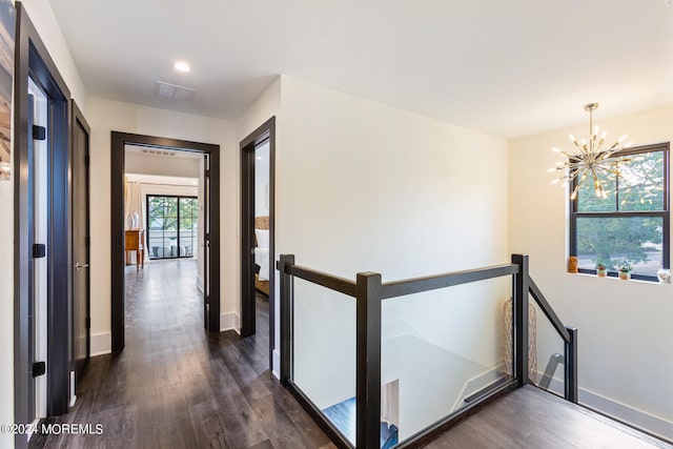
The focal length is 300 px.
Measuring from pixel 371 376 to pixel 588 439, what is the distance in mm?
1437

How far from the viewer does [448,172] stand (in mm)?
3779

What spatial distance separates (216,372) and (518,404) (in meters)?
2.36

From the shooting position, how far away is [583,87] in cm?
275

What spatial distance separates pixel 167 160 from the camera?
6.42 meters

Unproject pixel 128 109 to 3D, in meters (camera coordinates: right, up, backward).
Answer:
(-2.11, 1.16, -3.06)

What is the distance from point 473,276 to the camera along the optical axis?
213 centimetres

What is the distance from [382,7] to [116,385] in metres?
3.25

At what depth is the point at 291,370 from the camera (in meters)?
2.37

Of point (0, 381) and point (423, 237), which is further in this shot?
point (423, 237)

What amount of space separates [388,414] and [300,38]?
136 inches

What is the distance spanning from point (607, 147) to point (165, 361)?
5.36 m

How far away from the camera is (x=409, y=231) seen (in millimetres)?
3373

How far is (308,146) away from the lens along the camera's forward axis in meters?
2.60

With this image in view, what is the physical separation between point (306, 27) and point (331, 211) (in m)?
1.41

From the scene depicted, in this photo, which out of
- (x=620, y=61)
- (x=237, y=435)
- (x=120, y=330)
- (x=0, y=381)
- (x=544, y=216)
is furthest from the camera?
(x=544, y=216)

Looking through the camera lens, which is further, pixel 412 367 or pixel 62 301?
pixel 412 367

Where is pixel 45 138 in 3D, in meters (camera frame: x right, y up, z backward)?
(-1.85, 0.55, -1.92)

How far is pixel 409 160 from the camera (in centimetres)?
336

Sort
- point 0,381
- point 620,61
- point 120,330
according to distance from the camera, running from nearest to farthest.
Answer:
1. point 0,381
2. point 620,61
3. point 120,330

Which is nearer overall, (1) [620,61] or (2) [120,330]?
(1) [620,61]

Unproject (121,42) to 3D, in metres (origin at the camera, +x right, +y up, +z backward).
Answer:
(-1.46, 1.24, -2.05)

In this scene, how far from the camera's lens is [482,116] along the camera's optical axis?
3512mm
